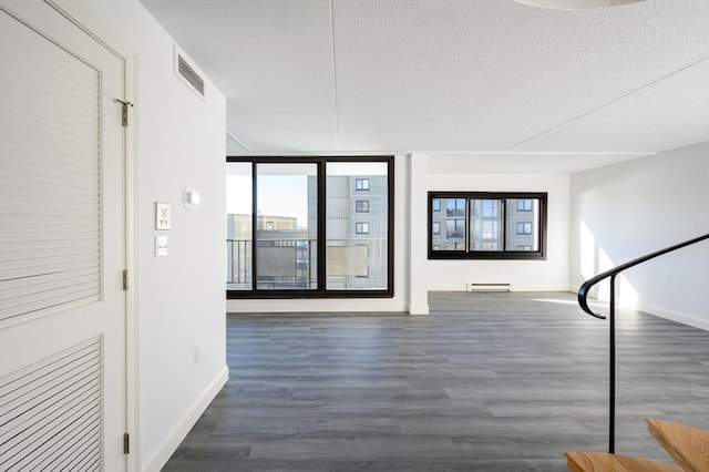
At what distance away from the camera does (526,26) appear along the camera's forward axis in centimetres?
182

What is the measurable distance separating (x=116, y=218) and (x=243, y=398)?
1693 mm

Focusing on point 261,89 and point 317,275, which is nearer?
point 261,89

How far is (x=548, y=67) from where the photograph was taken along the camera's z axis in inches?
89.2

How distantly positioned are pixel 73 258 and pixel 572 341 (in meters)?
4.55

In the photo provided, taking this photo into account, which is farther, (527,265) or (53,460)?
(527,265)

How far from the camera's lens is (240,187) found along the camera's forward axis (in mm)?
5188

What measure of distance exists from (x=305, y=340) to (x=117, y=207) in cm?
273

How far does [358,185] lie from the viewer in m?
5.27

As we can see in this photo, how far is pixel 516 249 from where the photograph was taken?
7145 mm

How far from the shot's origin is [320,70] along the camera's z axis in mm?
2352

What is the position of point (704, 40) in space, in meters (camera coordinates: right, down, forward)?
(2.06, -1.15, 1.93)

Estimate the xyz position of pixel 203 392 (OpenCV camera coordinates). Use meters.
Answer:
(-1.07, 1.11, 2.33)

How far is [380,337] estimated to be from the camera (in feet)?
12.9

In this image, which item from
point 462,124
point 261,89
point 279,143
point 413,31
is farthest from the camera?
point 279,143

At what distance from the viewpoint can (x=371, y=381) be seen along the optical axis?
2.78 meters

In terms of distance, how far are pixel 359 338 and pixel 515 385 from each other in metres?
1.72

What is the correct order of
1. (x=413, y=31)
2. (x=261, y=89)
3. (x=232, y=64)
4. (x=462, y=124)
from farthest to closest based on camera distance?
(x=462, y=124), (x=261, y=89), (x=232, y=64), (x=413, y=31)

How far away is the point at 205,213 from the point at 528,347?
3.53m

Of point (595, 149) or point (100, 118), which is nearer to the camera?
point (100, 118)

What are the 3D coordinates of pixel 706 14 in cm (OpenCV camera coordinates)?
(182, -115, 171)

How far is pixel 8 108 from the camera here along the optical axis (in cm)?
100

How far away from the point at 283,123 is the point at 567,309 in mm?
5175
